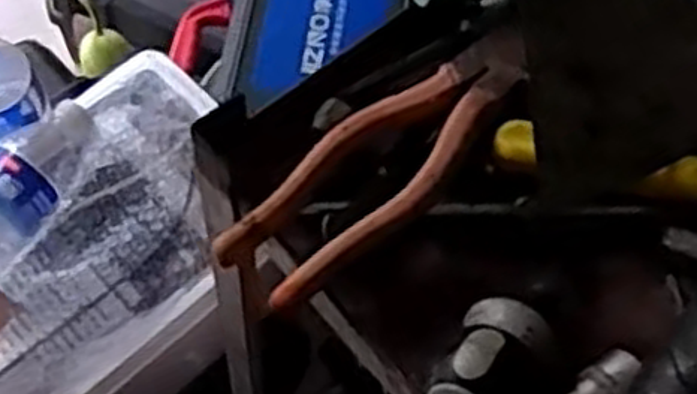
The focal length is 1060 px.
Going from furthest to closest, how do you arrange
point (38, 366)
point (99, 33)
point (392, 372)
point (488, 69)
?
point (99, 33) > point (38, 366) > point (488, 69) > point (392, 372)

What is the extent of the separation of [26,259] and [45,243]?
0.060 feet

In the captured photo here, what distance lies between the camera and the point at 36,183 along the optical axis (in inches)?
30.71

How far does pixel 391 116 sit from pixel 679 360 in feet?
0.497

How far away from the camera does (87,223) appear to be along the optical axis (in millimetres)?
777

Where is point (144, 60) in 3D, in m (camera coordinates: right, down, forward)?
(-0.171, -0.114, 0.873)

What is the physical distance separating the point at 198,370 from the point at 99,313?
120 millimetres

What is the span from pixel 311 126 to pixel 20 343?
0.410 meters

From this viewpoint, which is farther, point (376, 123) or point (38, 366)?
point (38, 366)

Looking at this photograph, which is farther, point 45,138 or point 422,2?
point 45,138

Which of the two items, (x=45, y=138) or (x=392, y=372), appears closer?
(x=392, y=372)

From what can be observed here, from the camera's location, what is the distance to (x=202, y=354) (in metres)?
0.839

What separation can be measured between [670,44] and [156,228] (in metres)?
0.459

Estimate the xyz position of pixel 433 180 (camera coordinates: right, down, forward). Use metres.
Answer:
(0.033, -0.006, 0.415)

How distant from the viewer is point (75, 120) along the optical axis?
2.695 feet

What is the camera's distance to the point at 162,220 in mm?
789

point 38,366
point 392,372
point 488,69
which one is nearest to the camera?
point 392,372

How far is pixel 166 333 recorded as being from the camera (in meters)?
0.772

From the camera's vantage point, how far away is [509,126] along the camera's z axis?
1.425ft

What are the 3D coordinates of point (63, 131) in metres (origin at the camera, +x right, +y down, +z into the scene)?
(-0.225, -0.052, 0.821)

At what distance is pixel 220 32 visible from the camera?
1147 millimetres

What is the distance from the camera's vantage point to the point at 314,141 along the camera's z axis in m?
0.433

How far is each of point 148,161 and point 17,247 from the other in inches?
4.70
